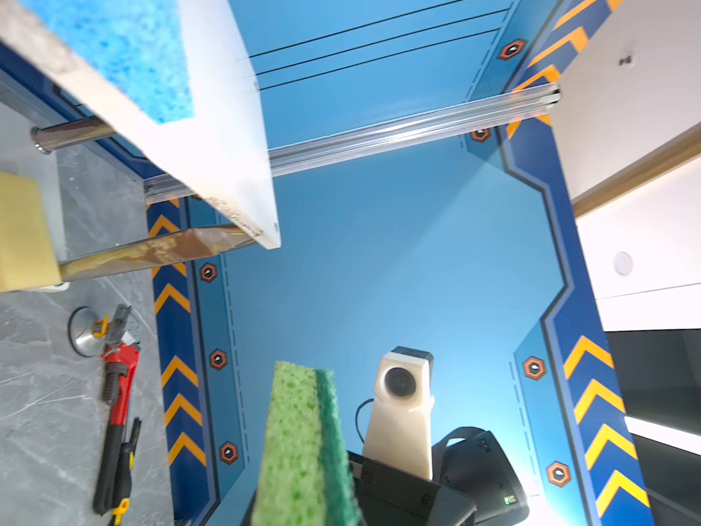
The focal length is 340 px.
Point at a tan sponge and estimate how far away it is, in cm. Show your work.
Location: (14, 224)
Opposite edges: (10, 173), (24, 289)
Span in pixels = sqrt((24 - 10)**2 + (289 - 173)**2) = 117 px
Actual span ~ 11.6 cm
Distance = focal length * actual span / span in pixels = 340 * 11.6 / 117 = 33.7 cm
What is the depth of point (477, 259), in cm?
74.0
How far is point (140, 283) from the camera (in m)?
0.713
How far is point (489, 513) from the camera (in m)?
0.268
